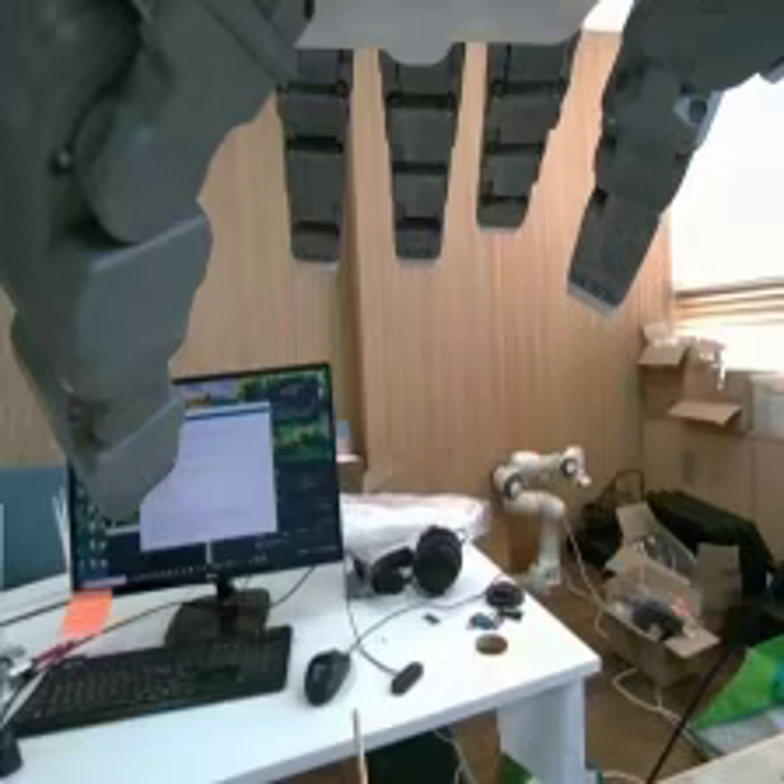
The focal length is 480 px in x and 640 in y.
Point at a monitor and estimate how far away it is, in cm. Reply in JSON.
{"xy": [211, 481], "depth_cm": 99.1}
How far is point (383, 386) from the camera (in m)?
2.603
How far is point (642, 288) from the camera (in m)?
3.194
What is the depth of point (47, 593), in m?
1.188
